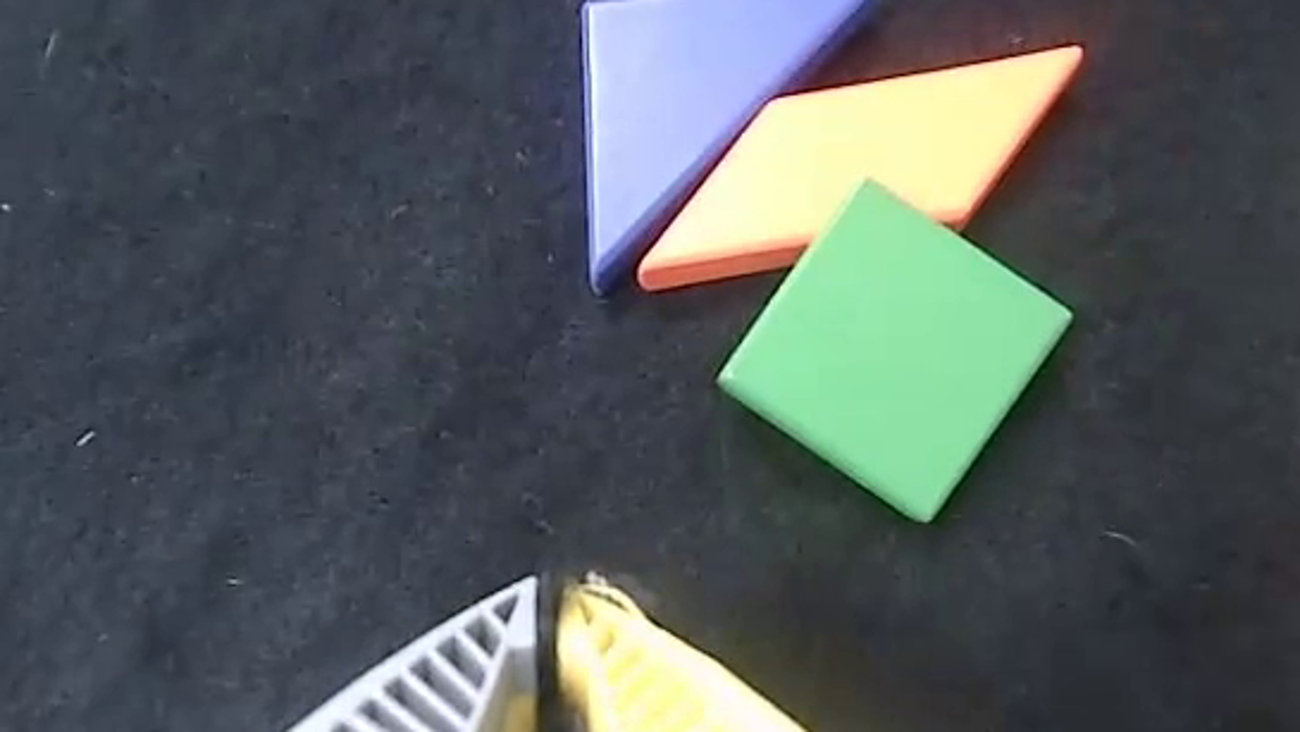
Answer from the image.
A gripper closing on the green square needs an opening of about 34 millimeters.
